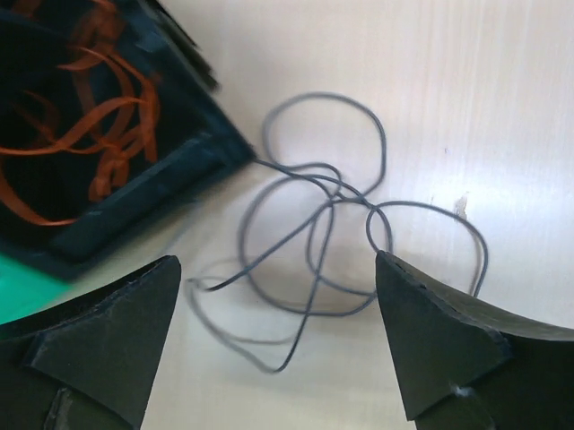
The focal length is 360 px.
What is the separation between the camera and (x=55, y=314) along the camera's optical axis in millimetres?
85

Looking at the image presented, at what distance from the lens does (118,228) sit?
17.9 centimetres

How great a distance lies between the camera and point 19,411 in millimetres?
64

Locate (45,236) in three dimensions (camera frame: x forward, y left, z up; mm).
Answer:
(169, 118, -9)

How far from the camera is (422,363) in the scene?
0.10 m

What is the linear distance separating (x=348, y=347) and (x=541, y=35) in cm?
18.4

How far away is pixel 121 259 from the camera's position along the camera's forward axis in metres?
0.21

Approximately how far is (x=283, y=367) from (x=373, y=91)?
0.16 metres

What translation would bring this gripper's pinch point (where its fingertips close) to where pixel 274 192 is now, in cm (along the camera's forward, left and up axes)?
(4.6, 0.2, 3.3)

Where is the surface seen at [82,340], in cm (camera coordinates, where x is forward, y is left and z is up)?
(8.0, 4.7, -2.8)

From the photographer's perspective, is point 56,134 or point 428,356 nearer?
point 428,356

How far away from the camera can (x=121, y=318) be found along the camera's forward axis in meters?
0.10

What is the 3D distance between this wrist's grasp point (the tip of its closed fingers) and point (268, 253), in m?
0.05

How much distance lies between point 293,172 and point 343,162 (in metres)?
0.03

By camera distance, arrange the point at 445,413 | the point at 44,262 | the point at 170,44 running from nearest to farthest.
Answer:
the point at 445,413 < the point at 170,44 < the point at 44,262

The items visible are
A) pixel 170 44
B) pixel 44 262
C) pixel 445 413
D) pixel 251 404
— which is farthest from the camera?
pixel 251 404

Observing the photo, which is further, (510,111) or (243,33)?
(243,33)

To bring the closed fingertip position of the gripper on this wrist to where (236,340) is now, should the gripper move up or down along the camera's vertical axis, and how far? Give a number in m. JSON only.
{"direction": "down", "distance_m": 0.050}

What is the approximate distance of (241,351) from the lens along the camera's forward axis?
0.20 metres

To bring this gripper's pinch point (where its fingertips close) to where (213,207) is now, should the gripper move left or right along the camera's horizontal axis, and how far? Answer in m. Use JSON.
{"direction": "left", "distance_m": 0.037}

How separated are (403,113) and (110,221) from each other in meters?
0.16

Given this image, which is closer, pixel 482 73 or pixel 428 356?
pixel 428 356

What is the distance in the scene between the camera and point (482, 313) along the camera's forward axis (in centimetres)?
8.2

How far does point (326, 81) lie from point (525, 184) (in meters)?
0.11

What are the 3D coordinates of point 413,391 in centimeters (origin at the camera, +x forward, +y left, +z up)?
(10.6, -3.8, -5.2)

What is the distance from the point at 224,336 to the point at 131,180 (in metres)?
0.10

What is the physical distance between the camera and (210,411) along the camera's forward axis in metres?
0.20
